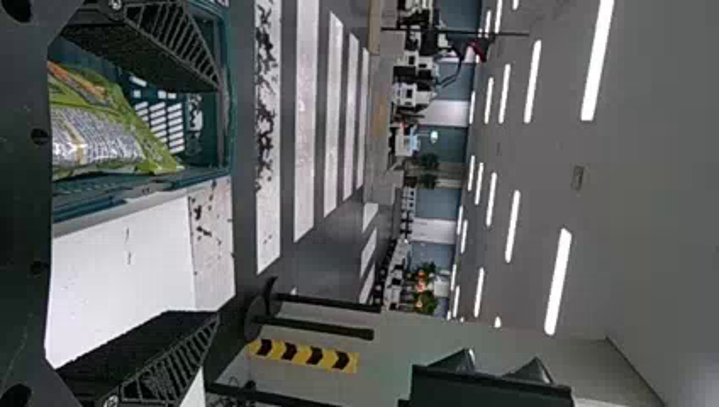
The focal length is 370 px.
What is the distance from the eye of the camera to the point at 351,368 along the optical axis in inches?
97.45

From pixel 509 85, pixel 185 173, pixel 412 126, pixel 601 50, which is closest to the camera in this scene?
pixel 185 173

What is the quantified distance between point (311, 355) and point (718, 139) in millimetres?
2751

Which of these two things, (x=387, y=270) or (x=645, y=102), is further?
(x=387, y=270)

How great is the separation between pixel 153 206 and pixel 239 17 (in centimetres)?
195.3

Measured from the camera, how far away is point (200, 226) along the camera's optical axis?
1.944 m

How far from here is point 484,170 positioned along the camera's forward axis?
32.125 ft

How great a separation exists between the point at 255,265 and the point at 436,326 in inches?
60.71

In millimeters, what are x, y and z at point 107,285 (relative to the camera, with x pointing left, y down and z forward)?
(343, 115, 496)

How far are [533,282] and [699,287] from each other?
2.917 m

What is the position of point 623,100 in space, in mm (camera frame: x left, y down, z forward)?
(-2180, -836, 3014)

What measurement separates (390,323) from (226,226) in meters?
1.586

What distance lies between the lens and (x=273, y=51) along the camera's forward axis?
2608 millimetres

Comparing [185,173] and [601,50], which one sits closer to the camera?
[185,173]

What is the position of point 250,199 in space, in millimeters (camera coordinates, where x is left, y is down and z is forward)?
(736, -17, 2471)

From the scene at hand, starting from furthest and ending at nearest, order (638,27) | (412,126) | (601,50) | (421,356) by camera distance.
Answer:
(412,126), (601,50), (638,27), (421,356)

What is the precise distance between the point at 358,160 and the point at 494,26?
21.373 ft

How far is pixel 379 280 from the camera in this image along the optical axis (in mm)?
9273

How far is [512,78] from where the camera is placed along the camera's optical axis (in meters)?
7.330

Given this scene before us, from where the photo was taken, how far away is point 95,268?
474 mm

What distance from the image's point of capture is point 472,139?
12.784 metres

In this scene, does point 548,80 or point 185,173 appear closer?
point 185,173

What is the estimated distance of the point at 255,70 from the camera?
7.747 feet
